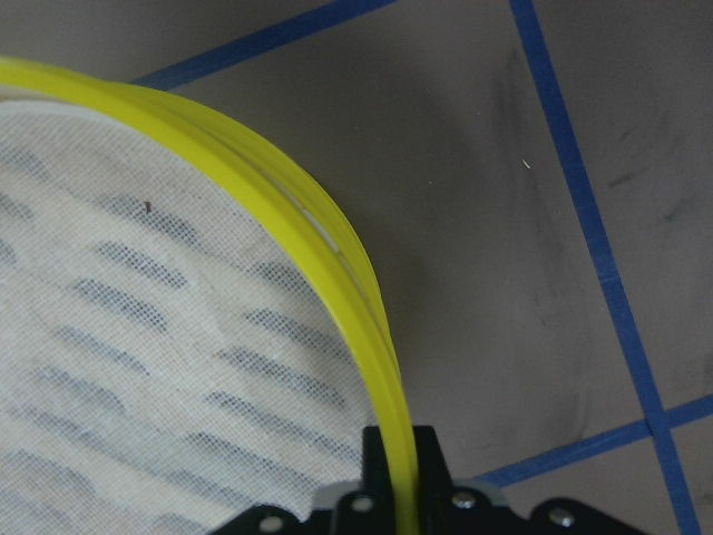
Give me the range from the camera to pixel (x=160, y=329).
Pixel (x=160, y=329) sits about 15.3 cm away.
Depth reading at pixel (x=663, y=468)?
Somewhere near 25.4 cm.
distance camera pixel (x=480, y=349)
Approximately 24.9 cm.
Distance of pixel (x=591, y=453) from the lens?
Looks like 25.4 cm.
